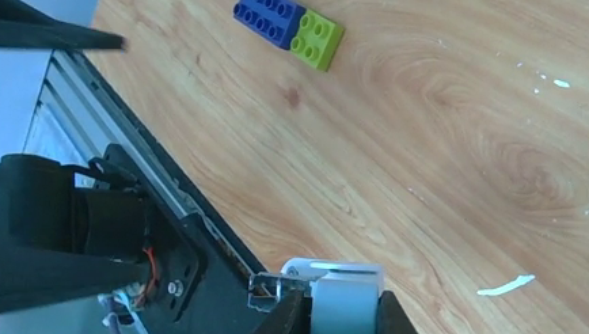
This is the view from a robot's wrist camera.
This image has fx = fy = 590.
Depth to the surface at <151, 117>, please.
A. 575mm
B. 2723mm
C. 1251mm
A. 575mm
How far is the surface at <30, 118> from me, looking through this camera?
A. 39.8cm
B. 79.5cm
B. 79.5cm
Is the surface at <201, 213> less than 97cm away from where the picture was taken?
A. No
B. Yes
B. Yes
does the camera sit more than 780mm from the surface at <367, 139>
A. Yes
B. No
B. No
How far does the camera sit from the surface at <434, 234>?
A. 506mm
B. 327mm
B. 327mm
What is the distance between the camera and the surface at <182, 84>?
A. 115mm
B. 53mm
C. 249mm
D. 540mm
D. 540mm
